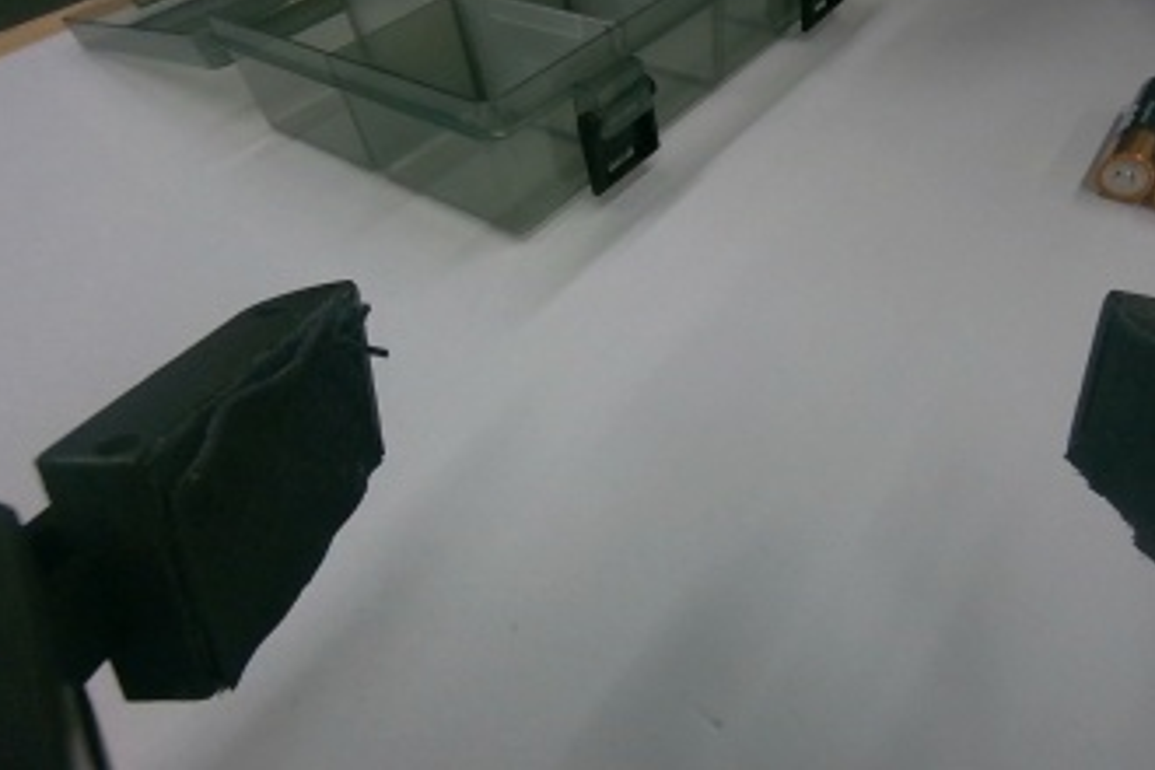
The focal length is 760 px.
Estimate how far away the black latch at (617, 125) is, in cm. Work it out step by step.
Actual span ≈ 3.0 cm
Edges: (612, 73), (622, 177)
Span in the image = √((622 − 612)² + (177 − 73)²) = 104 px
Depth = focal length × actual span ÷ span in the image = 760 × 3.0 ÷ 104 = 21.9 cm
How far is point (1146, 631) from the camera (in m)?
0.126
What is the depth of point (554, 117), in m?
0.198
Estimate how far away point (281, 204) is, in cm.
23.4
